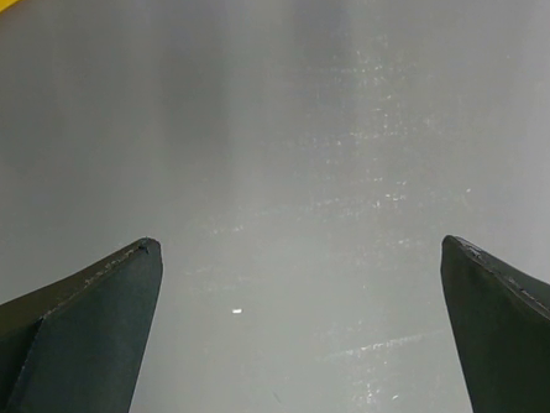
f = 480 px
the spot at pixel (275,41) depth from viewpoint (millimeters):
196
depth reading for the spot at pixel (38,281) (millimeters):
215
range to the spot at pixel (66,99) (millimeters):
188
